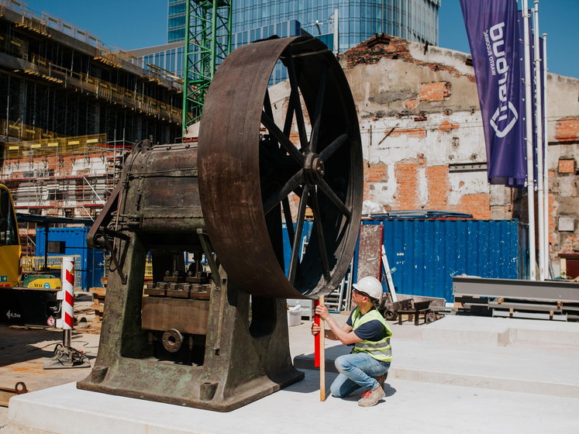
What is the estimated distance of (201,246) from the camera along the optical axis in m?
5.12

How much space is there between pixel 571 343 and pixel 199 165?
749cm

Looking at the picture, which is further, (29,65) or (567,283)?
(29,65)

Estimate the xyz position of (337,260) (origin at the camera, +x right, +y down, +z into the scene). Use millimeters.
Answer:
(449, 403, 5634)

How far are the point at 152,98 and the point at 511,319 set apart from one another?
43.7m

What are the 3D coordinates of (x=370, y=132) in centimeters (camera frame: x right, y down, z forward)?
(316, -330, 2345)

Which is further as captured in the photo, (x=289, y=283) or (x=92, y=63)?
(x=92, y=63)

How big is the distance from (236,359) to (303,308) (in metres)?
9.28

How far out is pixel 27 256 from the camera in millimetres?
26597

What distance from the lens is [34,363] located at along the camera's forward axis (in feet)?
26.5

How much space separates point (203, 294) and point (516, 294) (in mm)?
8964

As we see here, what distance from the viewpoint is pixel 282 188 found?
450 centimetres

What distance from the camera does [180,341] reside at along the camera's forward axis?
16.3ft

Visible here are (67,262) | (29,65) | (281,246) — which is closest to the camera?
(281,246)

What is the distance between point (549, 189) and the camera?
21.4 m

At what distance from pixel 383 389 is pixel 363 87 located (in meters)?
19.8

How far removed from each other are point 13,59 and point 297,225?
38450 millimetres

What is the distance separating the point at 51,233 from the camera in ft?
78.6

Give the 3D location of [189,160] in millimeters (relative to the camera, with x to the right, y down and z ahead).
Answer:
(-865, -493, 5185)

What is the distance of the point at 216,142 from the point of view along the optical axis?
406 centimetres

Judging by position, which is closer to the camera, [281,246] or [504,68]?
[281,246]

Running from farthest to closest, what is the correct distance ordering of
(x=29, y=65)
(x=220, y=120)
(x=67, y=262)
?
(x=29, y=65) → (x=67, y=262) → (x=220, y=120)

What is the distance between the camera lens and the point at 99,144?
118ft
